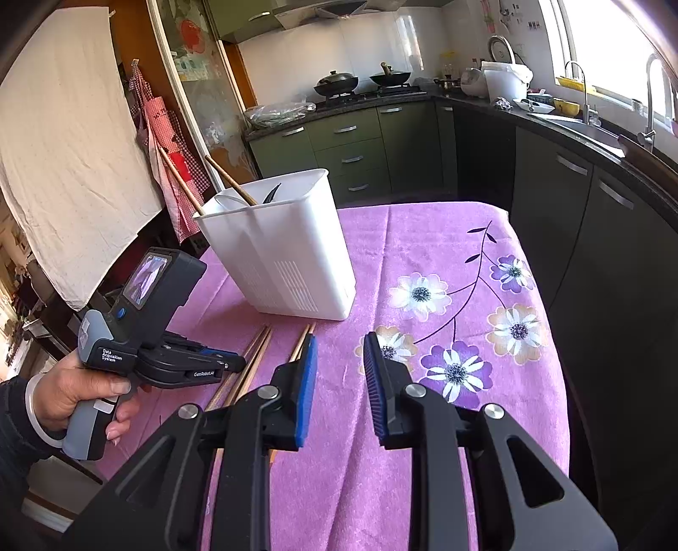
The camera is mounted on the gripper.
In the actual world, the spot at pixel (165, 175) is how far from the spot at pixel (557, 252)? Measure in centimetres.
168.6 cm or so.
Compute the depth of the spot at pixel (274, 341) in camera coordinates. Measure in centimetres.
Roughly 30.0 cm.
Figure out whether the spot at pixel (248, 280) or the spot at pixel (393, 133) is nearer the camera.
The spot at pixel (248, 280) is nearer the lens.
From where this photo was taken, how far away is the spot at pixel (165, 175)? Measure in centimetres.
100.6 cm, roughly.
